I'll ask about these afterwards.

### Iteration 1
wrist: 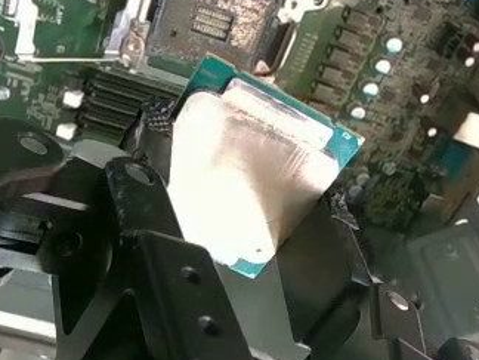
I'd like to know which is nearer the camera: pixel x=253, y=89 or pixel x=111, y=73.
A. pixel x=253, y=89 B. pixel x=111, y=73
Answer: A

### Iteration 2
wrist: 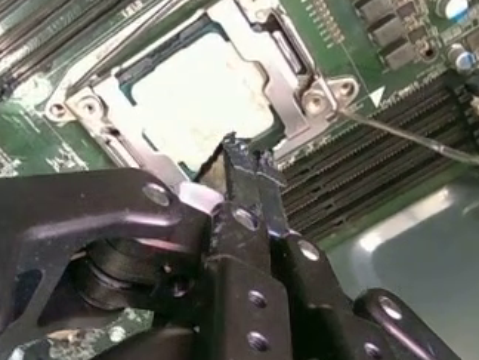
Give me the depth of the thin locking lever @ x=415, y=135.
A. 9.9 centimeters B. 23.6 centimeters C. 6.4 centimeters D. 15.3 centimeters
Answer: B
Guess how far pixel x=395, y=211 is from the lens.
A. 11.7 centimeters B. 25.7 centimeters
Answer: B
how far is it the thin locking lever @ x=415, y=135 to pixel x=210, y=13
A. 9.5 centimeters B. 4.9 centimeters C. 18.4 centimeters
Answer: A

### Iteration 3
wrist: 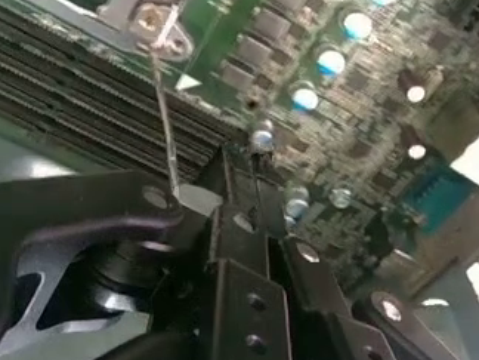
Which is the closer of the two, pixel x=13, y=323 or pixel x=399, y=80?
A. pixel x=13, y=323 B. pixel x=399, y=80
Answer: A

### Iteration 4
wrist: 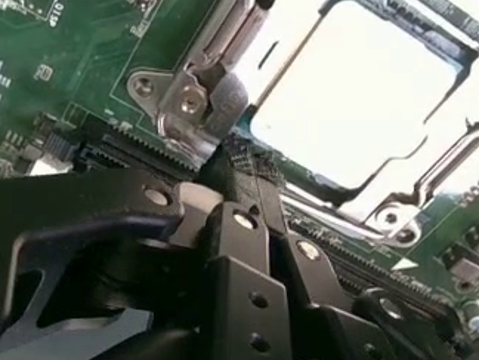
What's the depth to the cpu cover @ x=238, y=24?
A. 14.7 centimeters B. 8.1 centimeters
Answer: A
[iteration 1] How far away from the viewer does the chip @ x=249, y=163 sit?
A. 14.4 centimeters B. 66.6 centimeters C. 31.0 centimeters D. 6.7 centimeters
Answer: A
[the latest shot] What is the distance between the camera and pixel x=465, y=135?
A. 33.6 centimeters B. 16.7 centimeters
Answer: B

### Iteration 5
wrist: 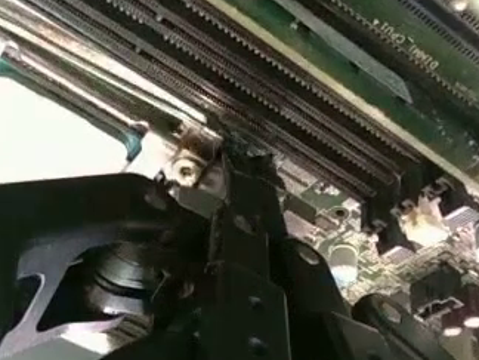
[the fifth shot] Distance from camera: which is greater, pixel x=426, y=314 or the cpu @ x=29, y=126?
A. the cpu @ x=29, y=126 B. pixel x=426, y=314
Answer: B
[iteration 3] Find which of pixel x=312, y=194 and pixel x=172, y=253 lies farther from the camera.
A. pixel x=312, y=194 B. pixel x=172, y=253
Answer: A
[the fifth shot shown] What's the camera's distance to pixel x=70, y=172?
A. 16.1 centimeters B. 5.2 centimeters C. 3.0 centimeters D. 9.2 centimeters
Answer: A
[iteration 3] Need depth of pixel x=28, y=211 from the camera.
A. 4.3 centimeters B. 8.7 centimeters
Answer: B
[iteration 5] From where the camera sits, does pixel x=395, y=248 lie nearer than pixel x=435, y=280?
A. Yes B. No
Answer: A
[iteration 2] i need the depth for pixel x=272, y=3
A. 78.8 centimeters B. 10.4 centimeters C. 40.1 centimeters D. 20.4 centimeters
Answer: D
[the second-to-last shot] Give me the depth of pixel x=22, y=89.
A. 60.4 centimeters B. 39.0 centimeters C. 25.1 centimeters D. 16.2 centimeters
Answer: D
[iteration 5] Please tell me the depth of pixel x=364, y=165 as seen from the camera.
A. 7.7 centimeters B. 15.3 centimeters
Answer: B
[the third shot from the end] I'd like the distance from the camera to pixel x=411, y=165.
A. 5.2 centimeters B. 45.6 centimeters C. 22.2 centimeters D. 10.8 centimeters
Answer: C
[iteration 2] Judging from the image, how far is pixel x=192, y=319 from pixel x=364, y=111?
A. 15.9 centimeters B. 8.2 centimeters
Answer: A
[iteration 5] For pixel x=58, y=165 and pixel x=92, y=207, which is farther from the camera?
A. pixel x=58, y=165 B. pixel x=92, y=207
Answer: A
